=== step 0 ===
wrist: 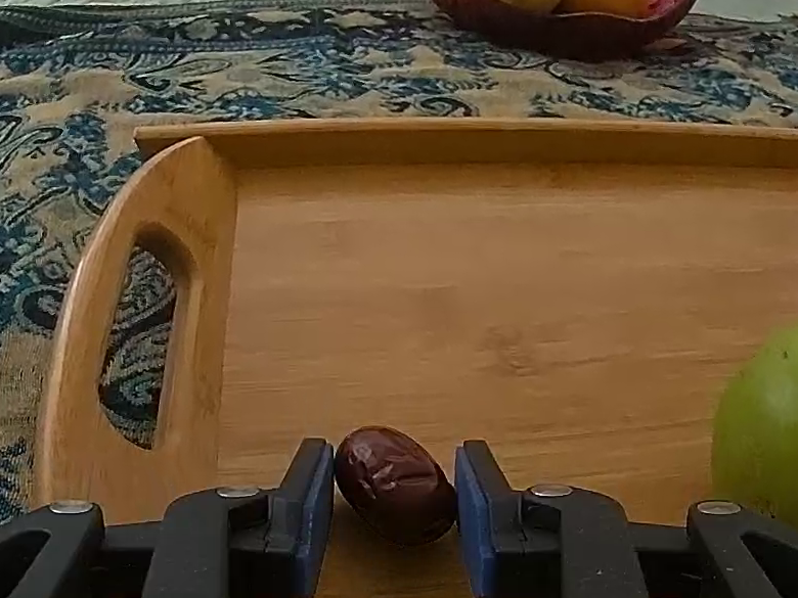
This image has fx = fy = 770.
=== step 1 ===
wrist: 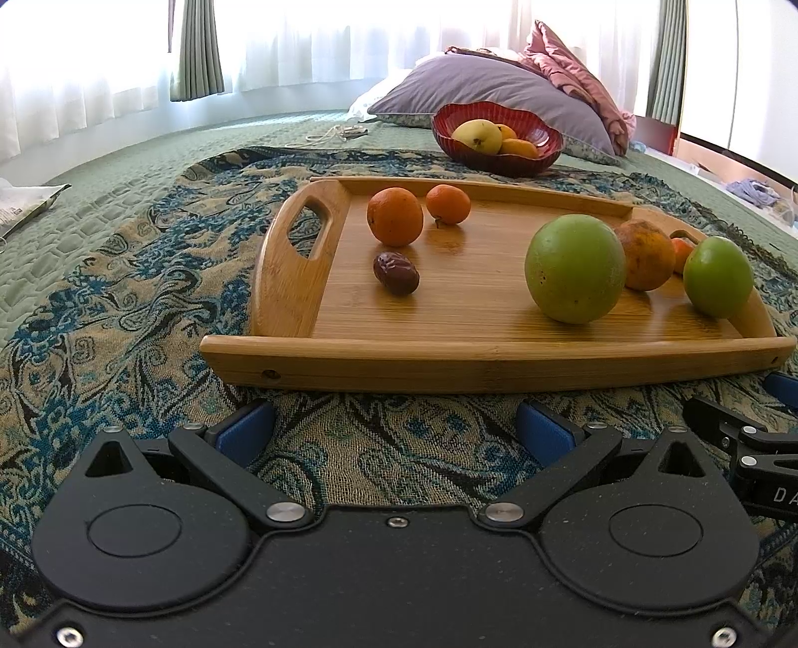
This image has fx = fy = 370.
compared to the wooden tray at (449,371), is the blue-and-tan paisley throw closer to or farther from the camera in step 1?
farther
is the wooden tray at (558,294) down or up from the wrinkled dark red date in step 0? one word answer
up
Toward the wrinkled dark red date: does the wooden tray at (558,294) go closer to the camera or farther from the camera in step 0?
closer
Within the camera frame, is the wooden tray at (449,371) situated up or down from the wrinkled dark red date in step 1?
down
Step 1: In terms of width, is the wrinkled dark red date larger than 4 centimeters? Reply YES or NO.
NO
